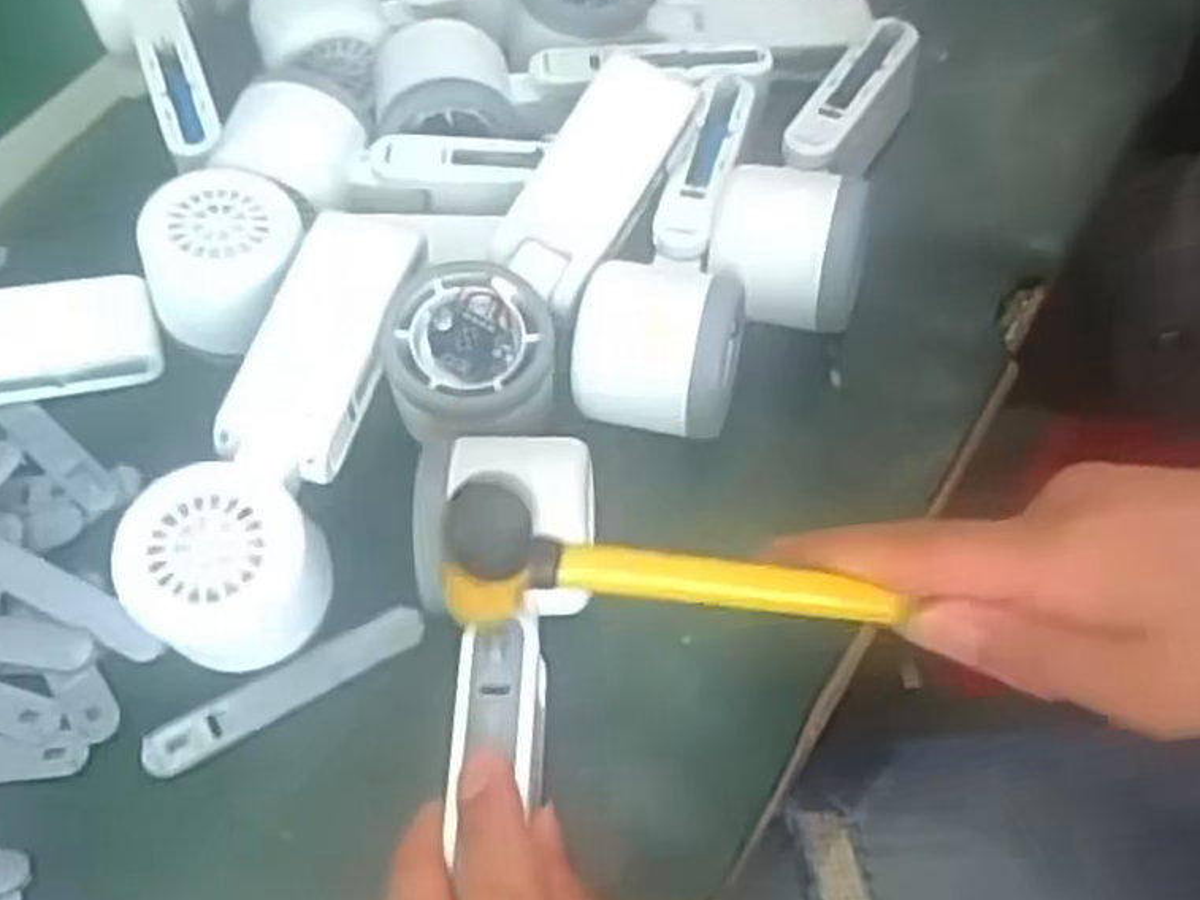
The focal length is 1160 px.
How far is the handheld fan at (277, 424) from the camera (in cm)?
39.9
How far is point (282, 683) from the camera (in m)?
0.38
